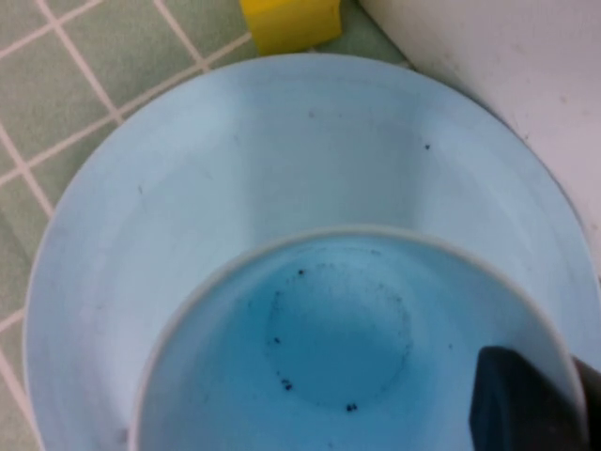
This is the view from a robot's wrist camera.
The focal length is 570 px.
Query: Checking: how far is the plate seen at (187,187) from my camera right now?
a: 0.455 m b: 0.223 m
Result: b: 0.223 m
Query: What distance separates point (437,158) from the camera?
a: 0.373 m b: 0.131 m c: 0.221 m d: 0.629 m
Result: c: 0.221 m
Query: what is distance of point (100,211) to the camera
a: 0.214 m b: 0.307 m
Result: a: 0.214 m
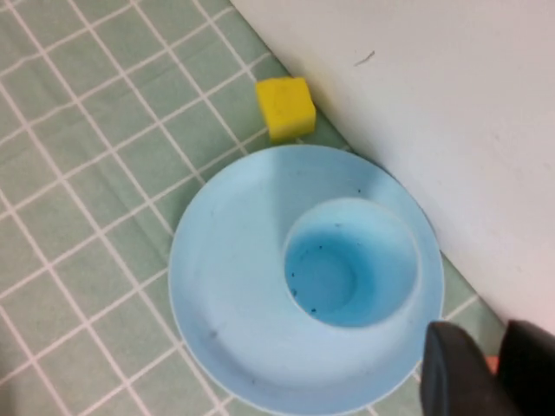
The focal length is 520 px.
Query: Checking: how far is point (350,399) from my camera right now?
a: 0.362 m b: 2.947 m c: 0.728 m d: 1.465 m
Result: a: 0.362 m
Query: What distance separates the plate seen at (226,277) from the camera?
a: 0.381 m b: 0.203 m
Result: a: 0.381 m
Query: what is distance of point (233,41) to the camera
a: 0.444 m b: 0.113 m c: 0.882 m d: 0.224 m
Result: a: 0.444 m
